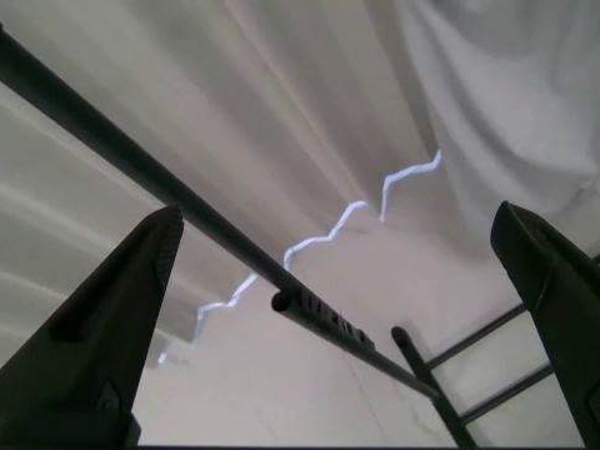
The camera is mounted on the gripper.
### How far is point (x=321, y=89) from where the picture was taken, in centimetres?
97.7 cm

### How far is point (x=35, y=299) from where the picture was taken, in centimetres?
105.7 cm

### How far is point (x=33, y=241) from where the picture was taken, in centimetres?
96.2 cm

